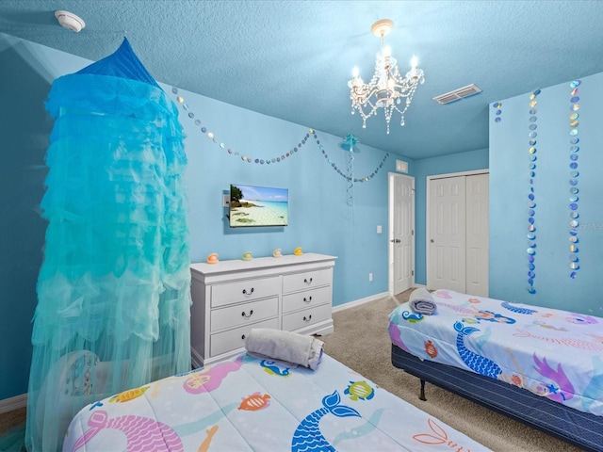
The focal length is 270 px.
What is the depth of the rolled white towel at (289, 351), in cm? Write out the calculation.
Edge pixels: (246, 336), (322, 356)
Real size ≈ 38.3 cm
Apparent size = √((322 - 246)² + (356 - 336)²) = 79 px
Distance = focal length · real size / apparent size = 270 · 38.3 / 79 = 130.9 cm
